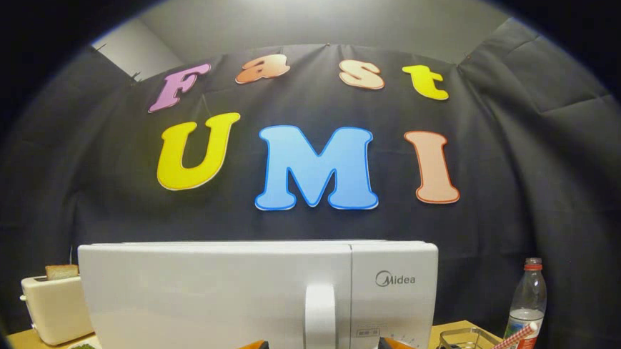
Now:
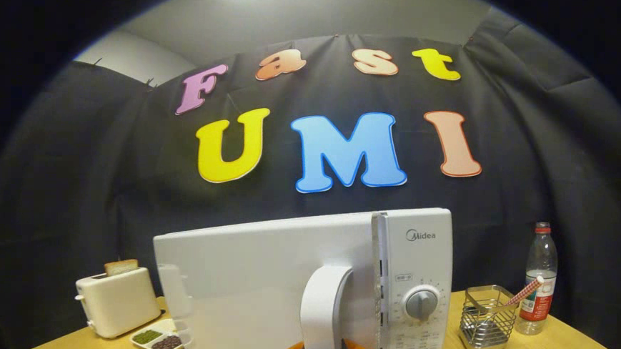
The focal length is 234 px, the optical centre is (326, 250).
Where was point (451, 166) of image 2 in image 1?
[428, 192]
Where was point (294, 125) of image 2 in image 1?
[263, 134]
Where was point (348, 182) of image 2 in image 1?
[313, 202]
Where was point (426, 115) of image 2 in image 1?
[407, 134]
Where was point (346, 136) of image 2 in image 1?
[318, 151]
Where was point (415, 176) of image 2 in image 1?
[387, 200]
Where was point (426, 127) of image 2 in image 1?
[404, 147]
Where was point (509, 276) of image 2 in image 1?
[482, 309]
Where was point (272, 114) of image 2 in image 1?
[242, 119]
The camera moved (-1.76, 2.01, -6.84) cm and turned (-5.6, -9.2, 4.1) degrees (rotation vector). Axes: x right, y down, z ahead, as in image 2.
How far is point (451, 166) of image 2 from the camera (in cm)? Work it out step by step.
In image 1: (428, 192)
Lens distortion: too large to triangulate
Depth ≈ 60.8 cm
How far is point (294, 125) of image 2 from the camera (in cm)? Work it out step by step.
In image 1: (263, 134)
Lens distortion: too large to triangulate
Depth ≈ 65.4 cm
